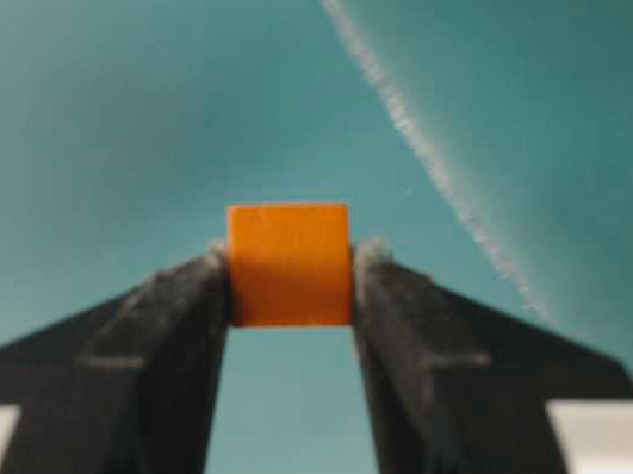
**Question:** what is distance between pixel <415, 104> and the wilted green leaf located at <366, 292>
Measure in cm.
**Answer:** The camera can't see the wilted green leaf from here.

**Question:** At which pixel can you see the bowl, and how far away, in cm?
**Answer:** I can't answer that: there isn't a bowl in the photo.

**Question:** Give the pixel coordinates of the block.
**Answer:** <289, 262>

